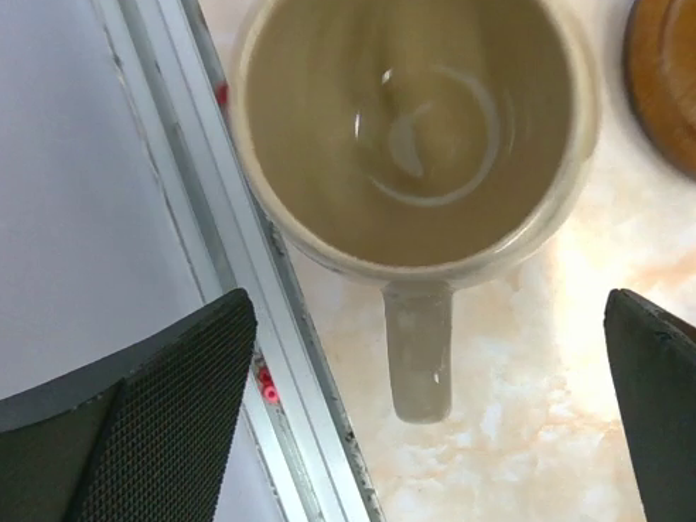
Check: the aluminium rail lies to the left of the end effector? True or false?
true
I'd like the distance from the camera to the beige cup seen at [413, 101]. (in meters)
0.228
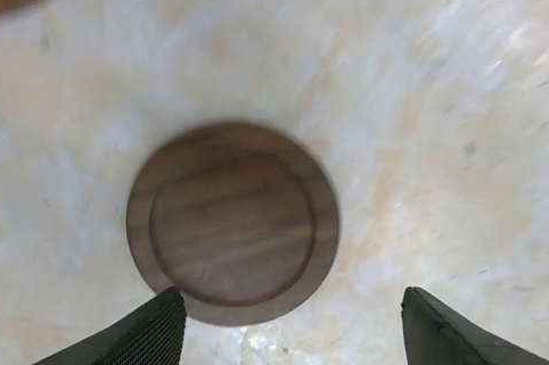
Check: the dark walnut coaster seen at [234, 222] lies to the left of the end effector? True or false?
true
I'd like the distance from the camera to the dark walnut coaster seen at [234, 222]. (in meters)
0.208
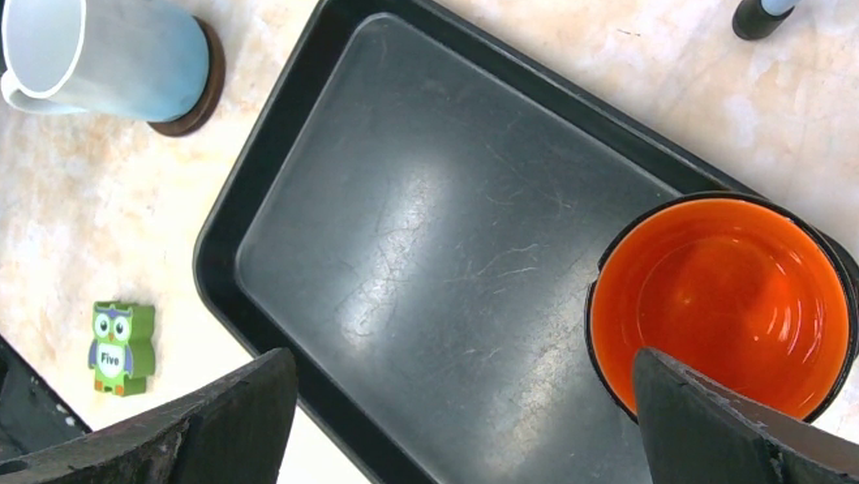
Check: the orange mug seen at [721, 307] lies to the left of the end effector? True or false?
false
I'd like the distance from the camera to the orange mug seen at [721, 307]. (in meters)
0.264
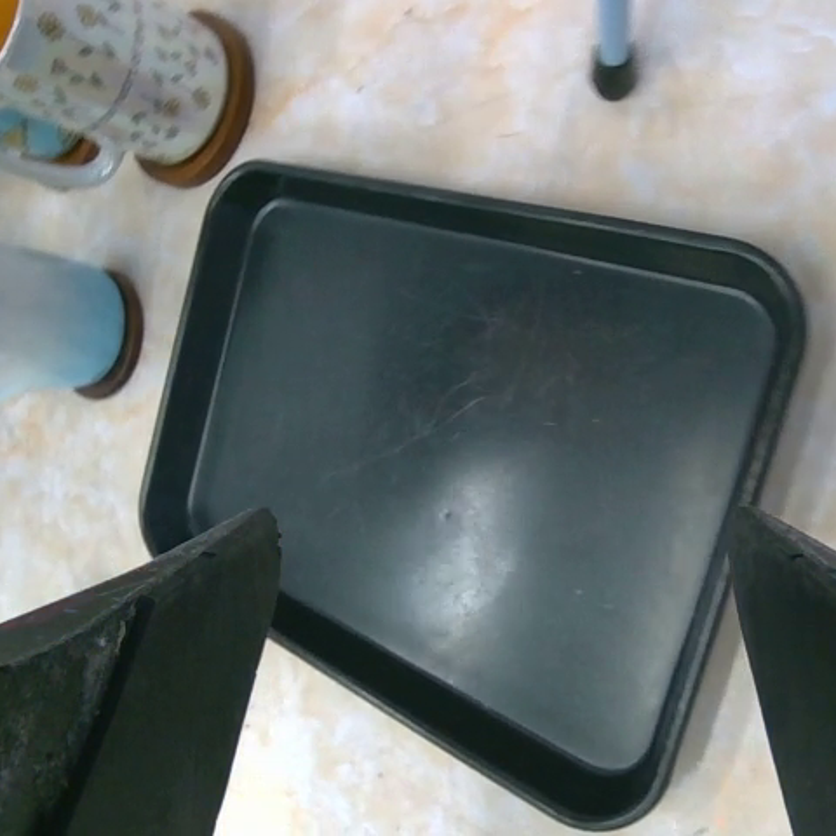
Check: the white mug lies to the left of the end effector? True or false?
true
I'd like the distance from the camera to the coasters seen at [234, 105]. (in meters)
0.448
